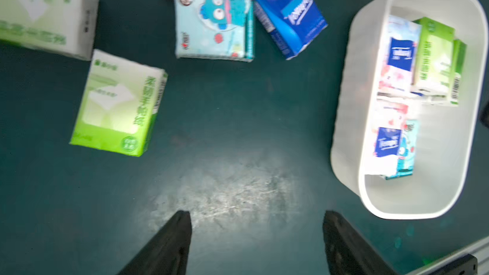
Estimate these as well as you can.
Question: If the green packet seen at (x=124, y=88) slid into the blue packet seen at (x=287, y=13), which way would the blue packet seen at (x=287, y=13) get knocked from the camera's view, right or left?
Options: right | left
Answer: right

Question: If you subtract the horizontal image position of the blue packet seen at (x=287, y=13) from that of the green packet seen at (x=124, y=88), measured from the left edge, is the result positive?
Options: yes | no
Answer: no

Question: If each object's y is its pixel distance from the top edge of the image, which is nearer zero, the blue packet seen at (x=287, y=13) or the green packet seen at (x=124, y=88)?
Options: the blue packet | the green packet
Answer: the blue packet

